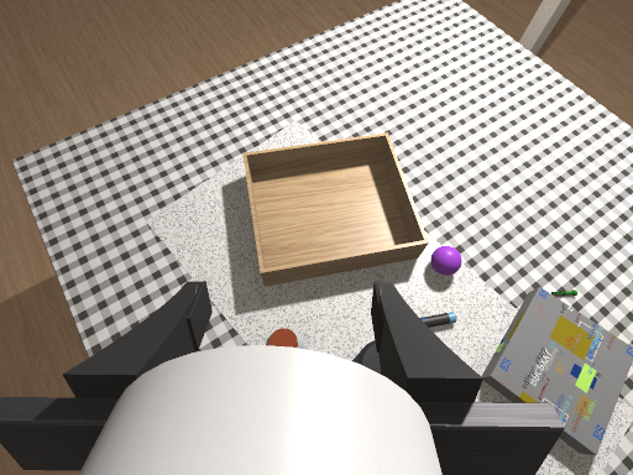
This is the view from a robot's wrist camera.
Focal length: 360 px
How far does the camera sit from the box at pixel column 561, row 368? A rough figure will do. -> 46cm
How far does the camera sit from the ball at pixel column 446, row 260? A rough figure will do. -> 51cm
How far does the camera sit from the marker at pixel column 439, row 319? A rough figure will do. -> 49cm
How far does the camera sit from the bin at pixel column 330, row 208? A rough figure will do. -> 58cm
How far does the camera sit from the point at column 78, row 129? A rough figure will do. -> 163cm
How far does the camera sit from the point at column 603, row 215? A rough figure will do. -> 59cm
